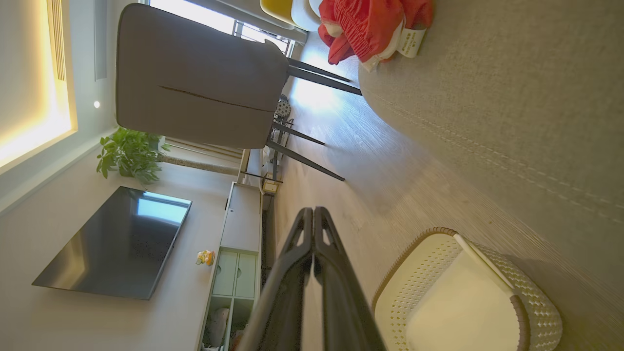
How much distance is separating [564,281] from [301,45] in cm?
354.3

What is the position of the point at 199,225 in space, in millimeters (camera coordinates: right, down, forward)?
(-1161, 530, 2493)

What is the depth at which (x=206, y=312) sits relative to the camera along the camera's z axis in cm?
150.0

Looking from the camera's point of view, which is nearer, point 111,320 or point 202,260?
point 111,320

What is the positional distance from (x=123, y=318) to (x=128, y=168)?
197.5 cm

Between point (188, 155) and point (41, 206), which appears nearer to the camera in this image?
point (41, 206)

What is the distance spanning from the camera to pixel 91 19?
268.7 cm

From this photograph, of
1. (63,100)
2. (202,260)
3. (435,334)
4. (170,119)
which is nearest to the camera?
(435,334)

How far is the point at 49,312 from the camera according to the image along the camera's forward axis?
1.500 meters

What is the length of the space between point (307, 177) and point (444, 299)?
136.6cm

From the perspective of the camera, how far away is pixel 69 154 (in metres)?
2.877

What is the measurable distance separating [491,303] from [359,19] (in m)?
0.461

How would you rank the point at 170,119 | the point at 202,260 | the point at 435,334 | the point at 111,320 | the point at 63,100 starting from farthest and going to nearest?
1. the point at 63,100
2. the point at 202,260
3. the point at 111,320
4. the point at 170,119
5. the point at 435,334

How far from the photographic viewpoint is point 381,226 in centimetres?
78.9

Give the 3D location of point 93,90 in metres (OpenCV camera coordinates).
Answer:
(-2.826, -1.103, 3.014)

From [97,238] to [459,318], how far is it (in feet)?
8.741

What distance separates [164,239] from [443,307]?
93.46 inches

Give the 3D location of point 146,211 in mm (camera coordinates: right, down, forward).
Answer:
(-1673, 372, 2413)

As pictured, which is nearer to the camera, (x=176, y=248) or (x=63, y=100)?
(x=176, y=248)

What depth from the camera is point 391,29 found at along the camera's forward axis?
0.256 meters

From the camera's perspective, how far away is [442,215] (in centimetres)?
56.8

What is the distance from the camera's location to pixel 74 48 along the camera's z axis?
8.501 ft

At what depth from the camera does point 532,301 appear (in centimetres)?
30.8
